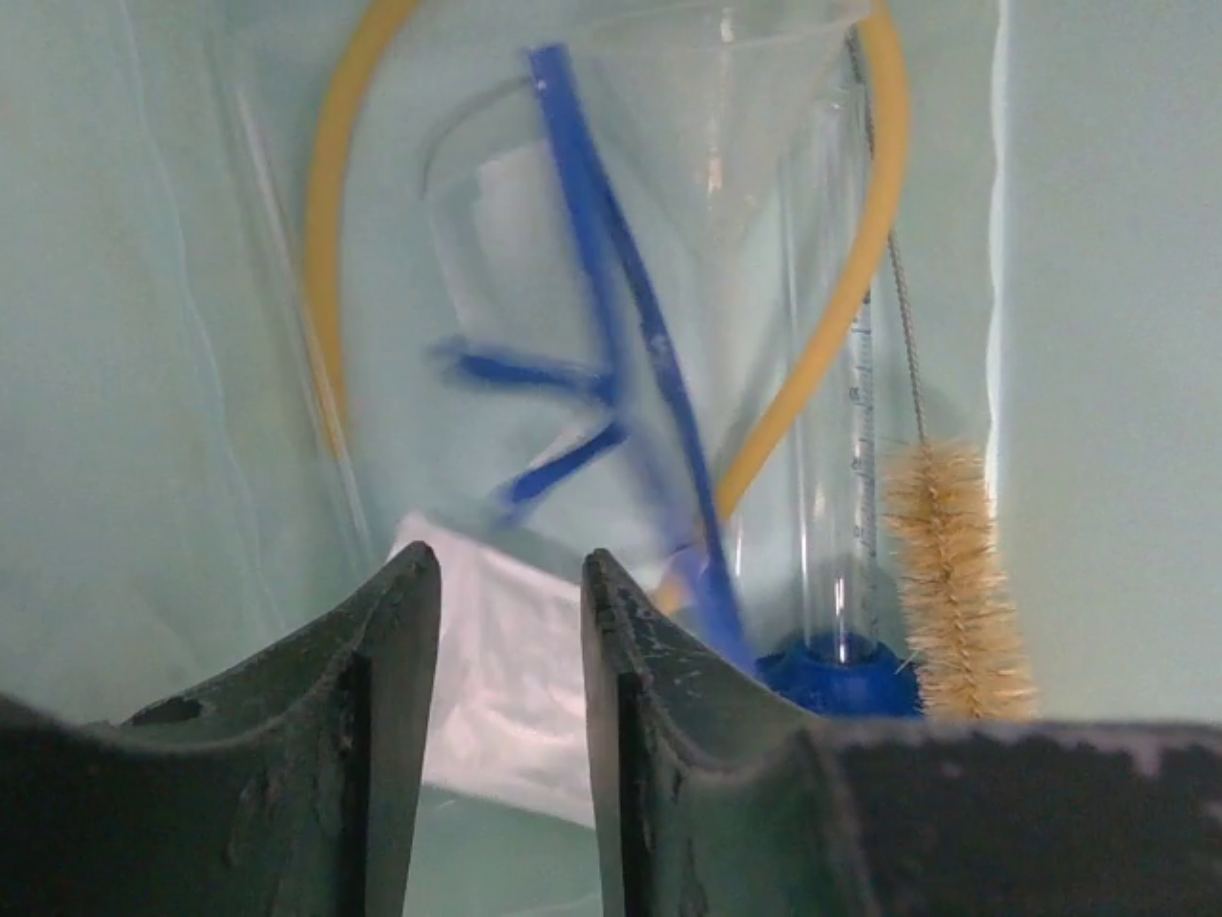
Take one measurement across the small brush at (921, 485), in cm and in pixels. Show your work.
True size ≈ 2.6 cm
Endpoints: (884, 494), (985, 472)
Size in pixels = sqrt((985 - 884)^2 + (494 - 472)^2) = 103 px
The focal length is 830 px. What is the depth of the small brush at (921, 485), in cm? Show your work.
Depth = focal length * true size / size in pixels = 830 * 2.6 / 103 = 21.0 cm
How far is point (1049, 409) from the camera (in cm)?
19.2
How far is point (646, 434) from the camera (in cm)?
22.8
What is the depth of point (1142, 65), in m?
0.152
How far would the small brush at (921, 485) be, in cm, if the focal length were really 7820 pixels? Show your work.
Depth = focal length * true size / size in pixels = 7820 * 2.6 / 103 = 197.4 cm
